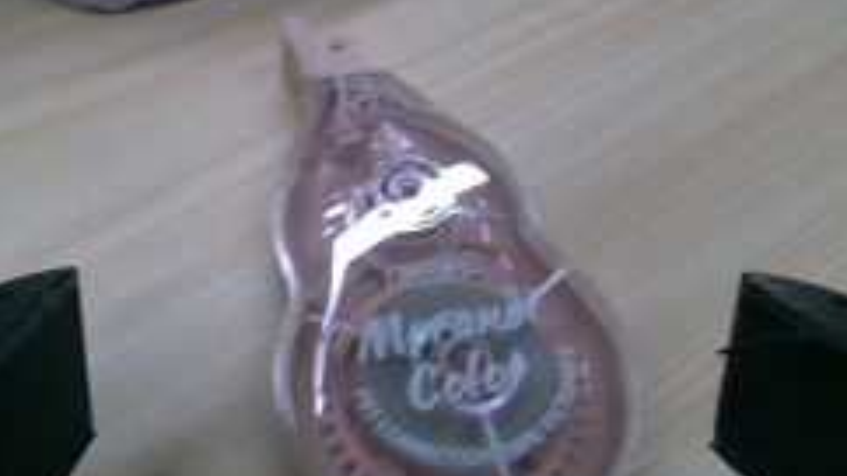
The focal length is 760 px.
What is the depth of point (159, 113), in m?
0.14
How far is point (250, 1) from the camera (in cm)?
15.6
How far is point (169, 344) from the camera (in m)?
0.12
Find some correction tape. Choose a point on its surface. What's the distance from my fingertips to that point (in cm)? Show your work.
Where the fingertips would meet: pixel (401, 320), depth: about 11.4 cm
Correction tape: pixel (442, 358), depth: about 11.0 cm
Ahead = object depth - fingertip depth = 11.0 - 11.4 = -0.4 cm
Right of the fingertips: about 0.6 cm
Down from the fingertips: about 0.5 cm
Straight-line distance = sqrt(ahead^2 + right^2 + down^2) = sqrt((-0.4)^2 + 0.6^2 + 0.5^2) = 0.9 cm
